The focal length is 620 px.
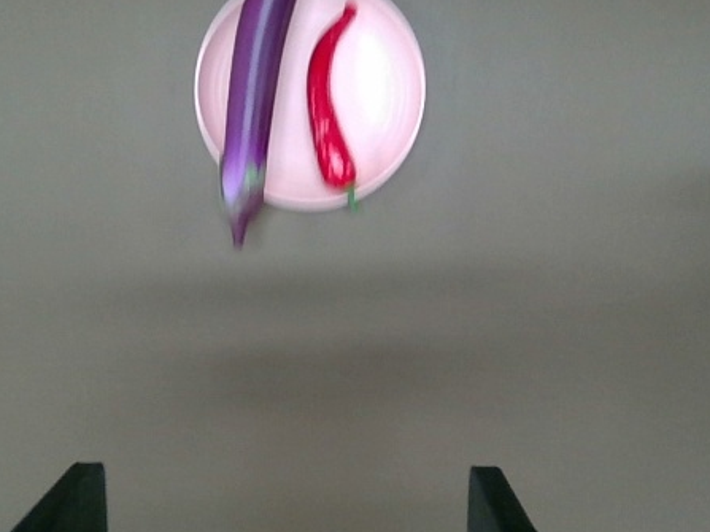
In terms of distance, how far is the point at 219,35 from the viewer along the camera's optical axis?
0.521m

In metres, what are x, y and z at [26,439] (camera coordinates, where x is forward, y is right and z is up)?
(0.583, -0.317, -0.167)

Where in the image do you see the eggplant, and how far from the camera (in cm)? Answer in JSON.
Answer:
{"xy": [259, 78], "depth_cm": 49.3}

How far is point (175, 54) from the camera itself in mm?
536

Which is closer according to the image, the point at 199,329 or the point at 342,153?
the point at 342,153

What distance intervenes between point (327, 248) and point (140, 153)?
19.1 cm

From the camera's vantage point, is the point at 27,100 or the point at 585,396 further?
the point at 585,396

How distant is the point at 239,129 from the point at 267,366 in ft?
0.730

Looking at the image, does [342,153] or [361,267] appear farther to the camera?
[361,267]

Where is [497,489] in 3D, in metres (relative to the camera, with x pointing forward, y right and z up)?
(0.137, 0.031, -0.049)

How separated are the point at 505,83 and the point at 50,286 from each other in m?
0.458

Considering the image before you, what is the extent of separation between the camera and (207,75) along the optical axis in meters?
0.524

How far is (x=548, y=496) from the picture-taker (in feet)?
1.998

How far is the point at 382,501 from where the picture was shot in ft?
1.982

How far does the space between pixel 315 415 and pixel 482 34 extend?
15.04 inches

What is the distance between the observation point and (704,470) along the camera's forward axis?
612mm

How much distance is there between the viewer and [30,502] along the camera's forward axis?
23.31 inches

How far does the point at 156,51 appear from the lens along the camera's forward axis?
534 millimetres
